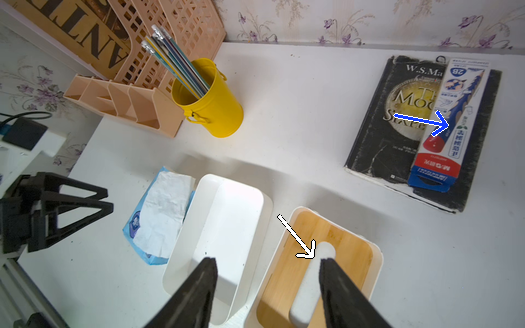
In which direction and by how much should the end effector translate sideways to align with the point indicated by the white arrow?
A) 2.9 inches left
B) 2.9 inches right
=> B
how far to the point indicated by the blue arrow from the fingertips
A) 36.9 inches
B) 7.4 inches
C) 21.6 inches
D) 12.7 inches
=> D
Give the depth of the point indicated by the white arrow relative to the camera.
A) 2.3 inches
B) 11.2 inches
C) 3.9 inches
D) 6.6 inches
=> B
